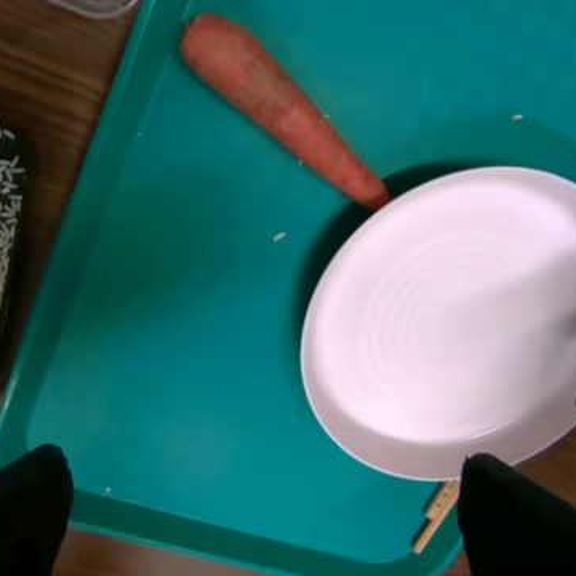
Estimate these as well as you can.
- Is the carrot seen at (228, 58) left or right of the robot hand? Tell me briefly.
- Left for the carrot.
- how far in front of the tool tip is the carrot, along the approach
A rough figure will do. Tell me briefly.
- 17cm along the approach axis.
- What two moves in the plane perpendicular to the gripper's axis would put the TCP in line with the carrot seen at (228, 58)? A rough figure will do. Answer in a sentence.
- Move 2cm left and 6cm up.
